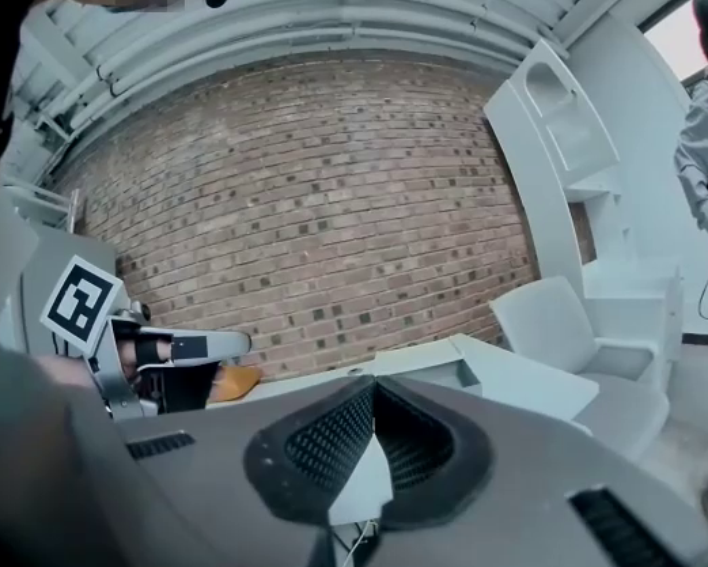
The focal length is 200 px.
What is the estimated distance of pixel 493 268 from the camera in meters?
0.89

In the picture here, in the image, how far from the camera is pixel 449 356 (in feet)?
1.58

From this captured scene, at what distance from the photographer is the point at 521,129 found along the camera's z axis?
682 mm

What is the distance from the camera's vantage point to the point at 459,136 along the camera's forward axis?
901 millimetres

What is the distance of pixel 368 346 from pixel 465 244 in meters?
0.65

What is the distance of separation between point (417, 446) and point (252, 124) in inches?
50.00

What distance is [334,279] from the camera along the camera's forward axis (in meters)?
0.83

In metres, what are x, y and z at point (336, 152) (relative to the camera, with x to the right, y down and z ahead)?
(-0.090, -0.599, 0.850)

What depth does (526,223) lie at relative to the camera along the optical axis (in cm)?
91.3

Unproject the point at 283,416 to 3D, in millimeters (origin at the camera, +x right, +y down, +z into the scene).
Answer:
(-27, 49, 67)

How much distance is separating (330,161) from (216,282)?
727 millimetres

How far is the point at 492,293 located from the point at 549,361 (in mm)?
428

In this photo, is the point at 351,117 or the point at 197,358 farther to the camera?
the point at 351,117

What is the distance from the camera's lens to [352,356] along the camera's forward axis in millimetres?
828

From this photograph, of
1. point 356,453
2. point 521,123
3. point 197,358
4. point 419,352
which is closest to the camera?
point 356,453

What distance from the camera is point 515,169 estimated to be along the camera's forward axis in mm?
813

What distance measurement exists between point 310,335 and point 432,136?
1.14m

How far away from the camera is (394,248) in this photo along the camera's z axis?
853 millimetres

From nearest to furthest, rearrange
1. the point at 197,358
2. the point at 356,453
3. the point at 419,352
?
the point at 356,453 → the point at 197,358 → the point at 419,352

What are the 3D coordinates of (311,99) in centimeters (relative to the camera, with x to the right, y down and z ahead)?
(-23.9, -95.4, 85.2)

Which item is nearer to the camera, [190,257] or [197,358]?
[197,358]

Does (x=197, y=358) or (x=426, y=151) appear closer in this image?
(x=197, y=358)

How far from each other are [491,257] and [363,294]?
2.182 feet
